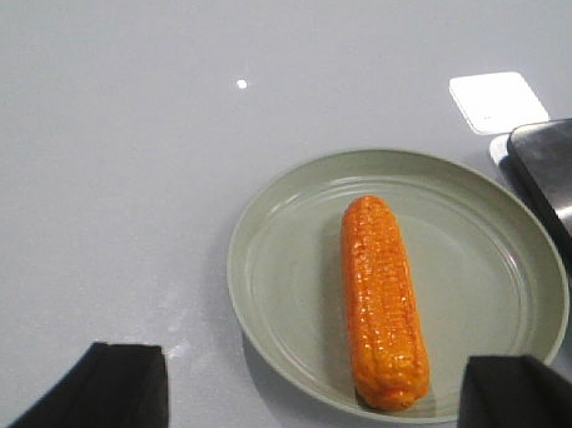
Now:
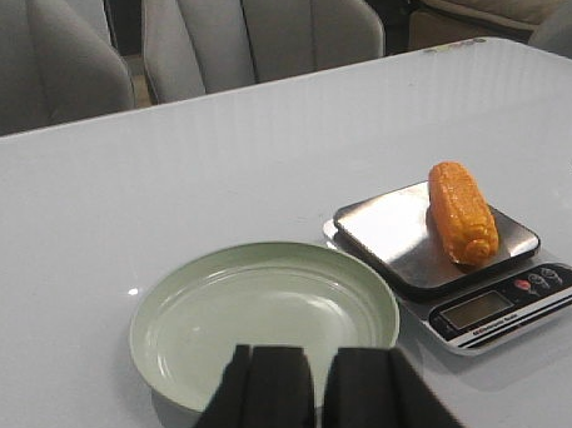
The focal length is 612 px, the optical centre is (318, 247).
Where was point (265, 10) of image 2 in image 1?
out of view
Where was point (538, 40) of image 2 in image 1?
out of view
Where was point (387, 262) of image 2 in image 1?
[569, 228]
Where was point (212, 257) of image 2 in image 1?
[343, 158]
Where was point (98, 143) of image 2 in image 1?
out of view
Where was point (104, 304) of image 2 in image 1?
[207, 183]
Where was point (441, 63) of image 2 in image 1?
out of view
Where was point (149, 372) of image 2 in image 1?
[244, 303]
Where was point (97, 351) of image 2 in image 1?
[190, 245]
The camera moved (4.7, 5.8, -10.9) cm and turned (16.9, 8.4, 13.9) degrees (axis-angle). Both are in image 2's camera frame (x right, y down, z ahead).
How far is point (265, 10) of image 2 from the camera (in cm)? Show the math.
In image 1: out of view, so can't triangulate
Depth by eye ≈ 122.2 cm
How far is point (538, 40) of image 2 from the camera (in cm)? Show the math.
In image 1: out of view, so can't triangulate
Depth by eye ≈ 108.9 cm
